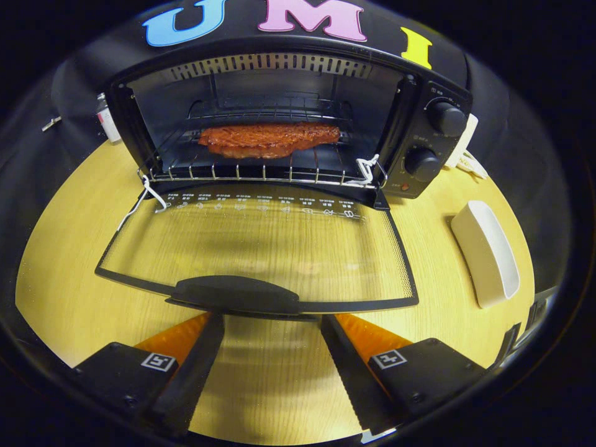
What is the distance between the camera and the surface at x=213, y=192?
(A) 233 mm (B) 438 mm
(A) 233 mm
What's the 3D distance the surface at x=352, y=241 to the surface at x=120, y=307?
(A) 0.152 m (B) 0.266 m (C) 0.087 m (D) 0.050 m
(B) 0.266 m
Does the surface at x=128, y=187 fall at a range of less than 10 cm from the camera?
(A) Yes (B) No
(B) No
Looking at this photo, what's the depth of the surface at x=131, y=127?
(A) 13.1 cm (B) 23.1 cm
(A) 13.1 cm
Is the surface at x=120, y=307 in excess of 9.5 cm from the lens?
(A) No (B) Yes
(B) Yes
